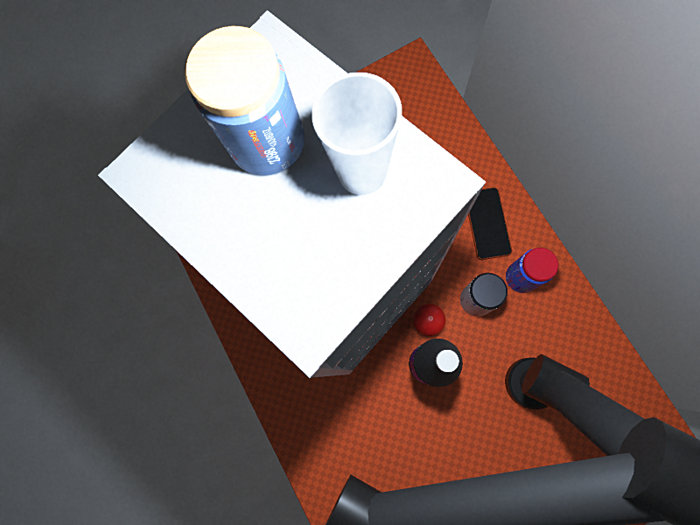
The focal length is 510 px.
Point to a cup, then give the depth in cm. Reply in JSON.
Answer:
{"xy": [358, 126], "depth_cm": 44.3}

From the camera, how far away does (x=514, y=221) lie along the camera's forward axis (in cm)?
103.7

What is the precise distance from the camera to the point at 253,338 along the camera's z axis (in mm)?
1020

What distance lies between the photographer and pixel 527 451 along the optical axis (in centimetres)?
94.3

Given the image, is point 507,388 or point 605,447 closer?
point 605,447

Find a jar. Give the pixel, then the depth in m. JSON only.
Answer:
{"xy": [246, 99], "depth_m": 0.366}

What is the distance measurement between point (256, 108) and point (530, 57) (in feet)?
3.211

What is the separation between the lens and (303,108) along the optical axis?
0.501m

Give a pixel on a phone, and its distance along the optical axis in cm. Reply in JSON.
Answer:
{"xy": [489, 226], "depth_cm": 103.0}

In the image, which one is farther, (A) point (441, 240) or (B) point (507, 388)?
(B) point (507, 388)

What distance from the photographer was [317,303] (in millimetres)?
459

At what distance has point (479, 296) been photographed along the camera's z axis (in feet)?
2.914

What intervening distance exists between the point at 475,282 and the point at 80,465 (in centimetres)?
171.0

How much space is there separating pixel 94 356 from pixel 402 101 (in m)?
1.554

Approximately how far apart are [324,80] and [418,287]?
0.452 meters

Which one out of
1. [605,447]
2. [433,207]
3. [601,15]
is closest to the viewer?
[433,207]

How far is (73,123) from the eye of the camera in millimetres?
2164

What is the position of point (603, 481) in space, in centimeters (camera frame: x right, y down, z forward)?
(21.4, 18.5, 42.7)

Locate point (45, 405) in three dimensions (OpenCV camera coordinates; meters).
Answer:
(-1.152, 0.542, 1.917)

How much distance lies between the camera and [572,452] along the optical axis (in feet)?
3.077
